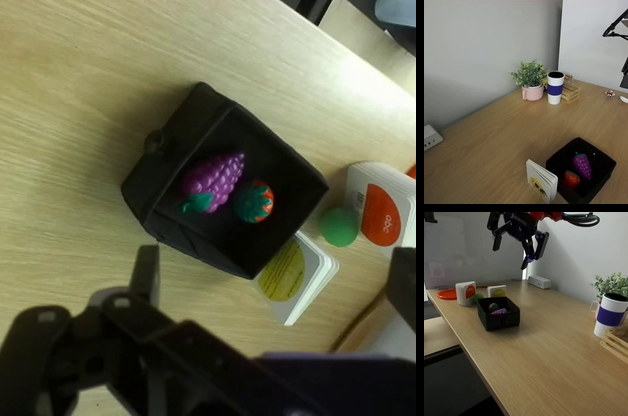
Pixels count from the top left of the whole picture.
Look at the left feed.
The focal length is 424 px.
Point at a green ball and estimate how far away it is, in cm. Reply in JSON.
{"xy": [339, 227], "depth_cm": 54.4}
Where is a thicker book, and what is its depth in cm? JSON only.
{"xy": [384, 208], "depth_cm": 50.4}
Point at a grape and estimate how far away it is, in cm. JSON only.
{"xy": [216, 177], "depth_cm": 41.0}
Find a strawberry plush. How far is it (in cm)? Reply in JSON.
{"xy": [262, 201], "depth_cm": 44.7}
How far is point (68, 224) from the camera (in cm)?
42.4
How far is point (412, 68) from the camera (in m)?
0.763
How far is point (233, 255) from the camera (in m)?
0.502
